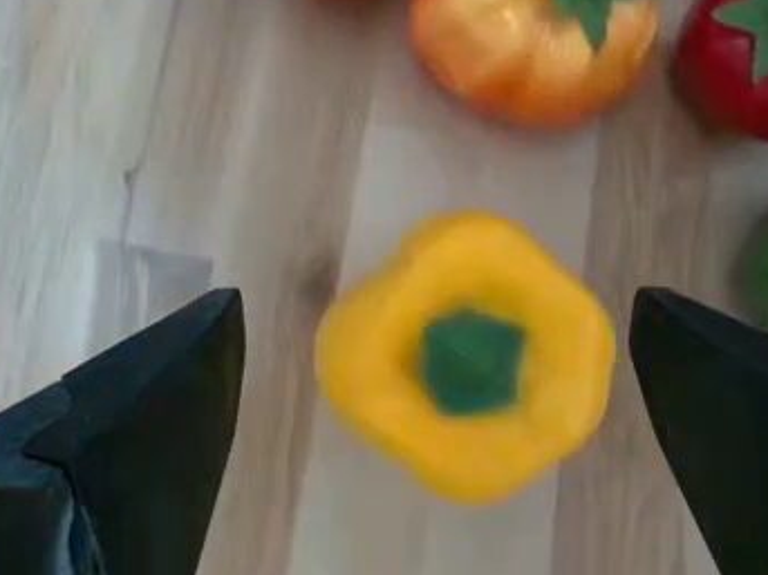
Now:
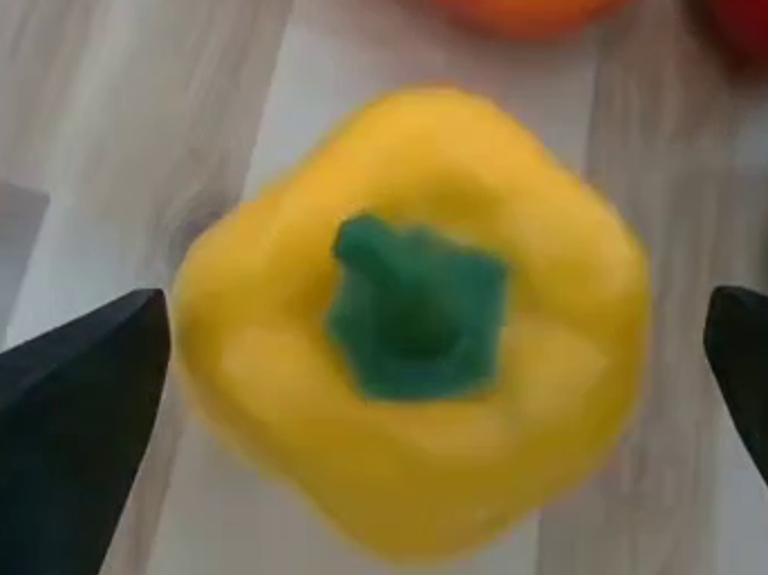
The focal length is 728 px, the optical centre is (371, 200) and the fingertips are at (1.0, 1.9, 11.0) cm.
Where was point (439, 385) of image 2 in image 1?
[486, 405]
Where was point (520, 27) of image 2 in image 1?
[538, 125]
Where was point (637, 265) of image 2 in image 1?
[604, 324]
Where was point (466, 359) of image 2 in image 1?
[502, 388]
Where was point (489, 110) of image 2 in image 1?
[513, 231]
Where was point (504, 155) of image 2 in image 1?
[522, 260]
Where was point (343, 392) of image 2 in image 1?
[429, 413]
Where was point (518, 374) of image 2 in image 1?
[528, 397]
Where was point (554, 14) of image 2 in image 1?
[562, 119]
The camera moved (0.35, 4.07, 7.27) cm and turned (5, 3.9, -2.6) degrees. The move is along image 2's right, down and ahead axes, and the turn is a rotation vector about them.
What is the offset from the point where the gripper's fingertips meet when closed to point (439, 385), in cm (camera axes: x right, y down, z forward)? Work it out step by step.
In image 1: (486, 405)
Lens distortion: small
Without the rotation = (486, 405) rotated by (-5, -3.9, 2.6) degrees = (427, 478)
Disparity in y = 478 - 385 = 93 px
Pixels from centre = 478 - 200 = 278 px
Depth = (focal length · move down - pixels from centre · move ahead) / disparity = (728 · 4.07 - 278 · 7.27) / 93 = (2962.96 - 2021.06) / 93 = 941.9 / 93 = 10.1 cm
Right of the camera = (x - centre x) · depth / focal length = (439 - 371) · 10.1 / 728 = 0.9 cm
Down from the camera = (y - centre y) · depth / focal length = (385 - 200) · 10.1 / 728 = 2.6 cm
From the fingertips = (right, down, depth) - fingertips = (0.9, 2.6, 10.1) - (1.0, 1.9, 11.0) = (-0.1, 0.7, -0.9) cm
Would closing now pinch that exact spot? yes
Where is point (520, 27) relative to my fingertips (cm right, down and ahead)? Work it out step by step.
In image 1: (538, 125)
Lens distortion: small
Without the rotation = (538, 125) rotated by (-5, -3.9, 2.6) degrees = (488, 196)
Disparity in y = 196 - 27 = 169 px
Pixels from centre = 196 - 200 = -4 px
Depth = (focal length · move down - pixels from centre · move ahead) / disparity = (728 · 4.07 - (-4) · 7.27) / 169 = (2962.96 - (-29.08)) / 169 = 2992.04 / 169 = 17.7 cm
Right of the camera = (x - centre x) · depth / focal length = (520 - 371) · 17.7 / 728 = 3.6 cm
Down from the camera = (y - centre y) · depth / focal length = (27 - 200) · 17.7 / 728 = -4.2 cm
From the fingertips = (right, down, depth) - fingertips = (3.6, -4.2, 17.7) - (1.0, 1.9, 11.0) = (2.6, -6.1, 6.7) cm
Would closing now pinch that exact spot? no
